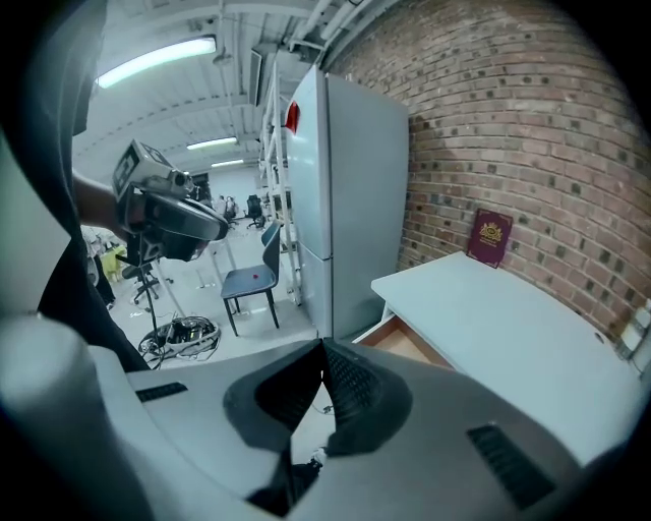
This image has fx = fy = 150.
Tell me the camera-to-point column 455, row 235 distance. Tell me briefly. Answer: 630 mm from the camera.
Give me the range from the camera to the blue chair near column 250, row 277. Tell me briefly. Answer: It's 1065 mm away.
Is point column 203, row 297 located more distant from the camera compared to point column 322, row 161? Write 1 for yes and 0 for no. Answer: 1
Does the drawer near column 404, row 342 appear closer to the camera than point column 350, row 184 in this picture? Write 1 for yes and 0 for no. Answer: 1
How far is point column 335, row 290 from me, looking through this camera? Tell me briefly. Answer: It's about 819 mm away.
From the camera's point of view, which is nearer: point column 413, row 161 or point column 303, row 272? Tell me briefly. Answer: The nearer one is point column 413, row 161.
